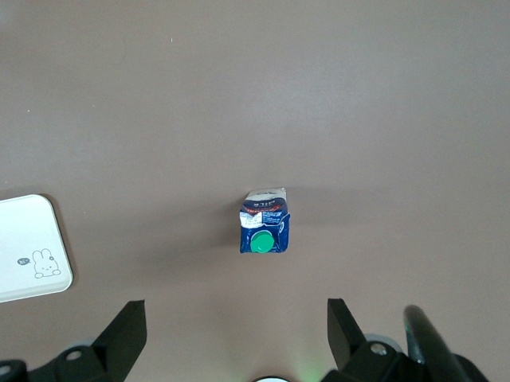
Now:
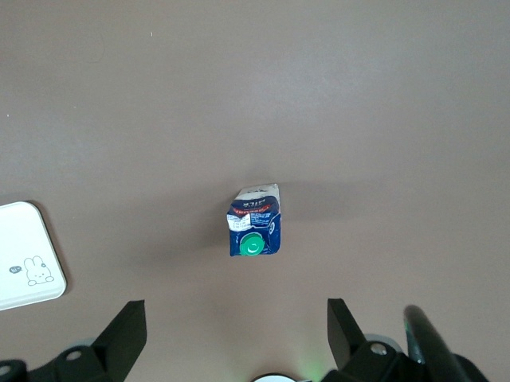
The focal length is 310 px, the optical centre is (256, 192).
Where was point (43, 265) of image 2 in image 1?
[51, 258]
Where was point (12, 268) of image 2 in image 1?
[20, 260]
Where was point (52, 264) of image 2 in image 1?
[60, 258]
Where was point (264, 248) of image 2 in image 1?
[273, 246]
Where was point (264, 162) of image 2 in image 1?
[273, 167]
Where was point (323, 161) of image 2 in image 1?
[330, 168]
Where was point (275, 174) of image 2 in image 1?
[283, 179]
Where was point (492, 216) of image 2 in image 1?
[490, 228]
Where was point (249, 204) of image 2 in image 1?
[260, 204]
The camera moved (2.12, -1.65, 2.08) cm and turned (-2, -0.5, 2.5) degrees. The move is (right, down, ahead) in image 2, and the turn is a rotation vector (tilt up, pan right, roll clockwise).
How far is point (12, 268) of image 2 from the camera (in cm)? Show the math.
Match in image 1: (20, 260)
Lens distortion: small
Without the rotation = (20, 260) rotated by (2, 0.5, -2.5) degrees = (29, 258)
Disparity in x = 29 - 12 = 17 px
Pixels from centre = 29 - 256 = -227 px
Depth = (focal length × move right - pixels from centre × move ahead) / disparity = (310 × 2.12 - (-227) × 2.08) / 17 = (657.2 - (-472.16)) / 17 = 1129.36 / 17 = 66.4 cm
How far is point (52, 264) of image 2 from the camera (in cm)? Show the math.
Match in image 1: (60, 258)
Lens distortion: small
Without the rotation = (60, 258) rotated by (2, 0.5, -2.5) degrees = (68, 255)
Disparity in x = 68 - 52 = 16 px
Pixels from centre = 68 - 256 = -188 px
Depth = (focal length × move right - pixels from centre × move ahead) / disparity = (310 × 2.12 - (-188) × 2.08) / 16 = (657.2 - (-391.04)) / 16 = 1048.24 / 16 = 65.5 cm
